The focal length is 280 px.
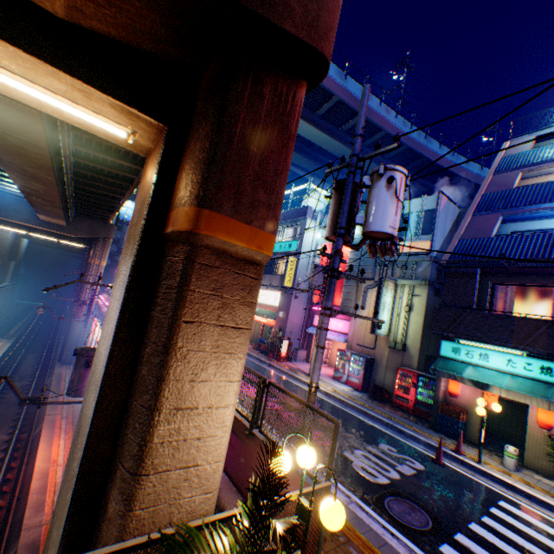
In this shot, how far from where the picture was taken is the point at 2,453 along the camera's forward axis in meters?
15.9

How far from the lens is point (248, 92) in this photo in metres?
4.03

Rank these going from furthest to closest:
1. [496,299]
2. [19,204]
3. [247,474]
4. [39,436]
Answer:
[19,204], [39,436], [496,299], [247,474]

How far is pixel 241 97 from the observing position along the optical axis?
13.0ft

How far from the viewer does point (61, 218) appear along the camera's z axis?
24.2 m

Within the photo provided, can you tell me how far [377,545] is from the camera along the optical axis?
205 inches

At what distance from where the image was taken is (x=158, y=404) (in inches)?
140

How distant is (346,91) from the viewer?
26750 millimetres

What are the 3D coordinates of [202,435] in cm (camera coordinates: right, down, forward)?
(-106, 224, 391)

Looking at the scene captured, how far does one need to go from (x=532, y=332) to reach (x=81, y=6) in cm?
1403

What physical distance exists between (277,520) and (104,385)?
2.94 metres

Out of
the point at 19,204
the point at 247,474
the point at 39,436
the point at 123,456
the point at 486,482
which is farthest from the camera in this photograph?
the point at 19,204

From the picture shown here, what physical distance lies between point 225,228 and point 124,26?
2.89 metres

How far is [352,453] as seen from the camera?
913cm

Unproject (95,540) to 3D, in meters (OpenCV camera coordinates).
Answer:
(-2.44, 3.54, 3.72)

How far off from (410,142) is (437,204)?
19.5 m

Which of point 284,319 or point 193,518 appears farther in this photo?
point 284,319

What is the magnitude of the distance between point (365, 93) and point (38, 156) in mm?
11918

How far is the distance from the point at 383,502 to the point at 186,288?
736 cm

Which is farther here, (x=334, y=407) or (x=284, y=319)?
(x=284, y=319)

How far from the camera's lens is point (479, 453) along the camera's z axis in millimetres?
9844

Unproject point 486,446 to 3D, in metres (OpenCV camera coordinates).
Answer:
(8.90, 7.17, 11.74)

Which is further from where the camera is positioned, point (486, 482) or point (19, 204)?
point (19, 204)
